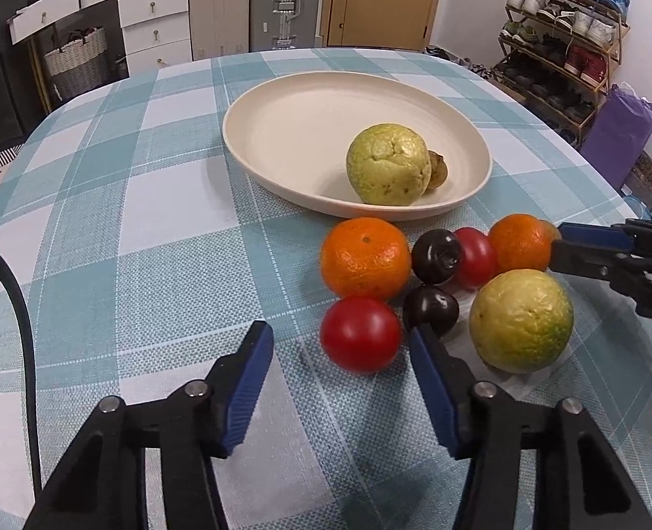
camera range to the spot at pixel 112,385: 12.9 cm
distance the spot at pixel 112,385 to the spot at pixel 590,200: 44.4 cm
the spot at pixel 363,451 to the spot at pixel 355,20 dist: 275.7 cm
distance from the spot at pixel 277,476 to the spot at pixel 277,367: 5.4 cm
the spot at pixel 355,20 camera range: 193.8 cm
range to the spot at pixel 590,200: 24.4 cm
